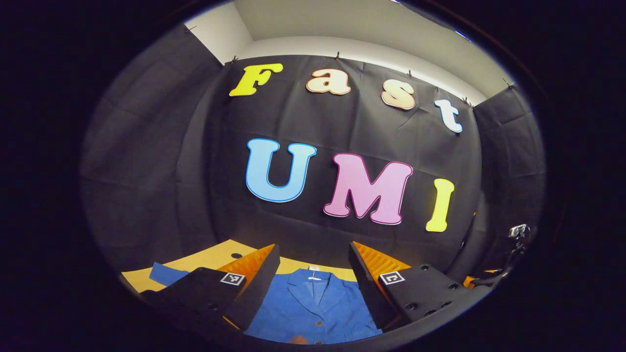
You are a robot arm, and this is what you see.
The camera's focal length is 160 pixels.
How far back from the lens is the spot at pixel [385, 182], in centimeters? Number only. 63
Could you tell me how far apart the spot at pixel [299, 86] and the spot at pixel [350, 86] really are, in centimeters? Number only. 28
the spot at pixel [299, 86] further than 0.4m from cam yes
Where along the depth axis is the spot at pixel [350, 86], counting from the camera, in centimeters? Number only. 69
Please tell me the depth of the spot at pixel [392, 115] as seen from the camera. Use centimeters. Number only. 64
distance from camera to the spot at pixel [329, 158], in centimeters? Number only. 69
